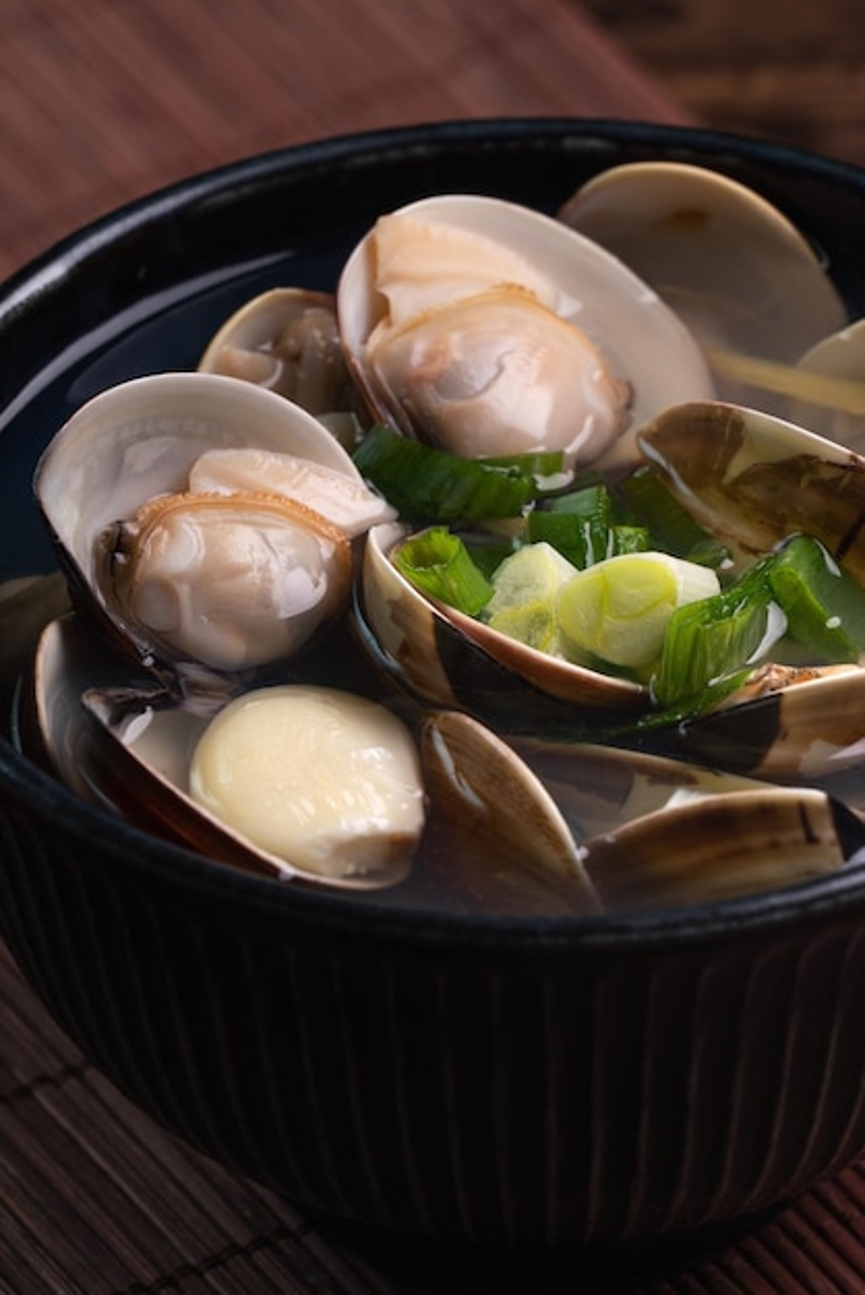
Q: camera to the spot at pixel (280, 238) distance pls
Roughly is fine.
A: I'd estimate 39 centimetres.
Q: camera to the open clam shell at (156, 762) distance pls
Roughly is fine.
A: I'd estimate 32 centimetres.
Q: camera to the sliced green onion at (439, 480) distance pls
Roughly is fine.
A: I'd estimate 35 centimetres.
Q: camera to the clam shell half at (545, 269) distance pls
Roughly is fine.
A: I'd estimate 37 centimetres.
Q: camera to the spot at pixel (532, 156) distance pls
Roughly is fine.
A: I'd estimate 39 centimetres.
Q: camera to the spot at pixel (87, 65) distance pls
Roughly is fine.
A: I'd estimate 48 centimetres.
